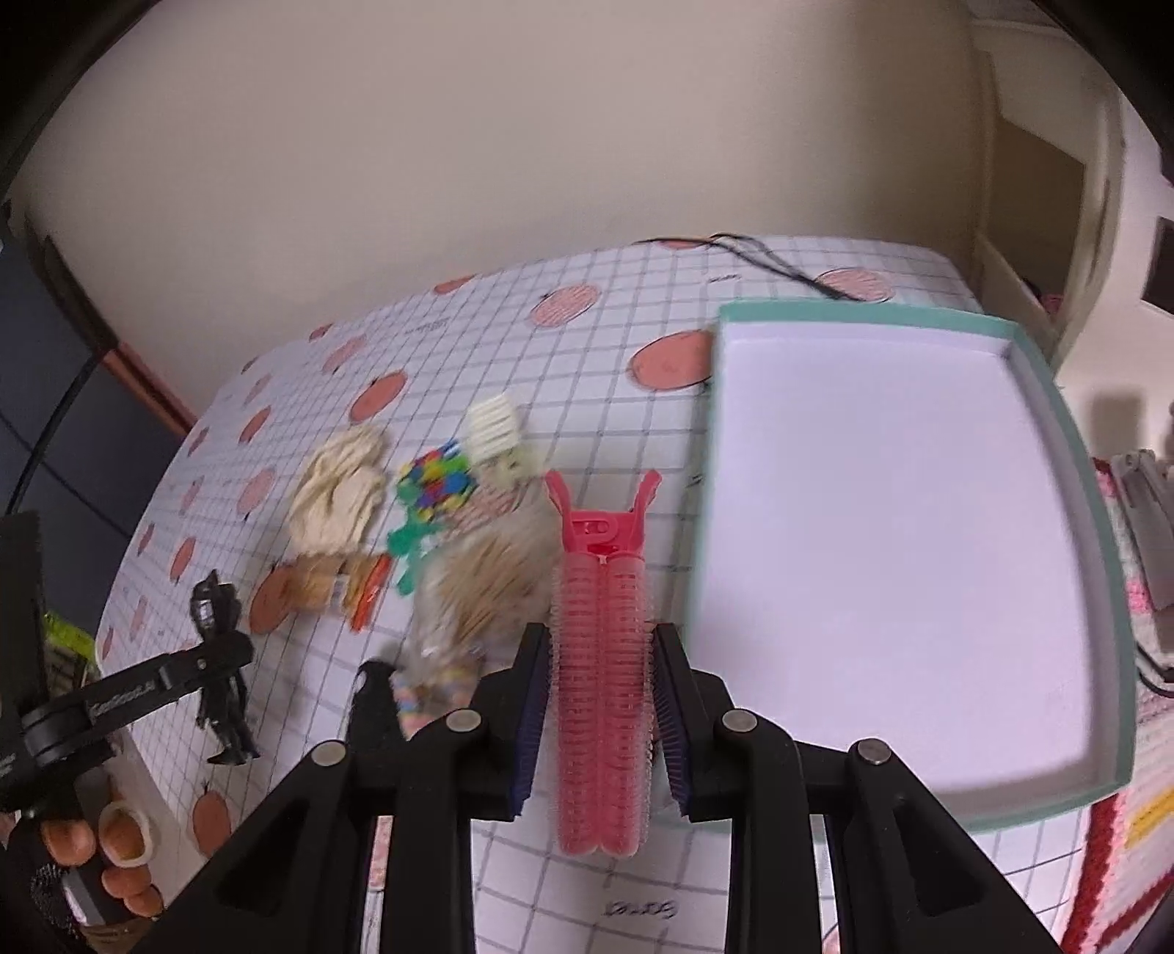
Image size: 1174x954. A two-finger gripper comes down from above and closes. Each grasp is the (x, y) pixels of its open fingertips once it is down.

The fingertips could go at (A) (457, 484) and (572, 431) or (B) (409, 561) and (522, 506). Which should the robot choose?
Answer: A

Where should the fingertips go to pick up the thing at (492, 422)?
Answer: [[475, 473], [553, 442]]

